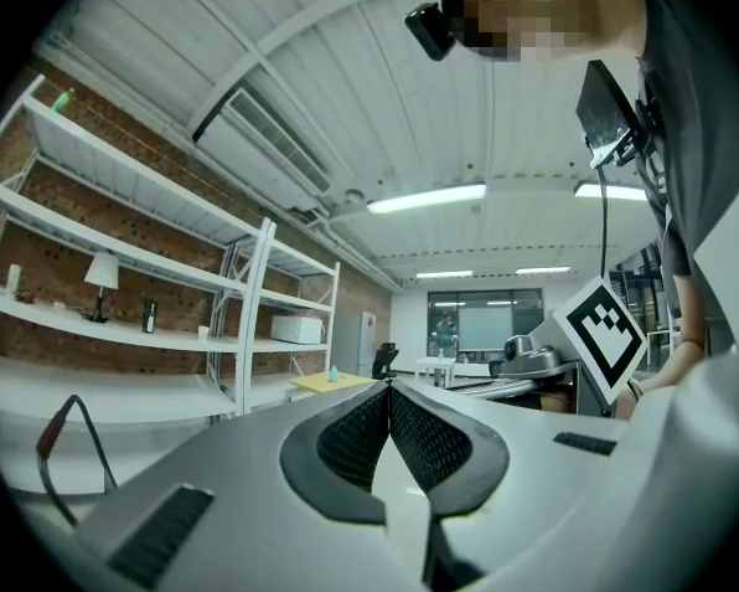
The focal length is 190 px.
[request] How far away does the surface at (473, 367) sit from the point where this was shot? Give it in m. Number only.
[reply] 4.798
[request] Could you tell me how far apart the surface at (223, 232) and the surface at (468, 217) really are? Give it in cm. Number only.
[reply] 323.7
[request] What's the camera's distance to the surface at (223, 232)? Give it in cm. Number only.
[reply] 142.2
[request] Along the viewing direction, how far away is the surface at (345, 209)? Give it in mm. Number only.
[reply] 2642
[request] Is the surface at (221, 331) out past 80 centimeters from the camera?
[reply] Yep
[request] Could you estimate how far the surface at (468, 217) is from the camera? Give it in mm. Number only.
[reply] 2659
